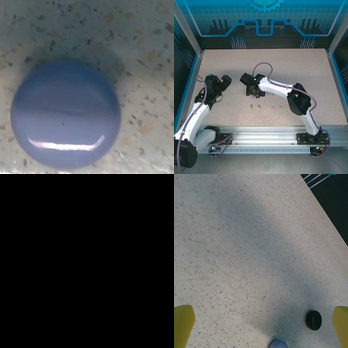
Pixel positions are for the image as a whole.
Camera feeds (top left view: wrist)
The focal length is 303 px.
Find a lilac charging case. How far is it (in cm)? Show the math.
Location: (64, 115)
Edges: (10, 115), (120, 115)
Apparent size = 120 - 10 = 110 px
True size ≈ 4.8 cm
Distance = focal length · true size / apparent size = 303 · 4.8 / 110 = 13.2 cm
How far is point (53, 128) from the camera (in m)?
0.129
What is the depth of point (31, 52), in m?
0.144
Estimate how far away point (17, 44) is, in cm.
14.4
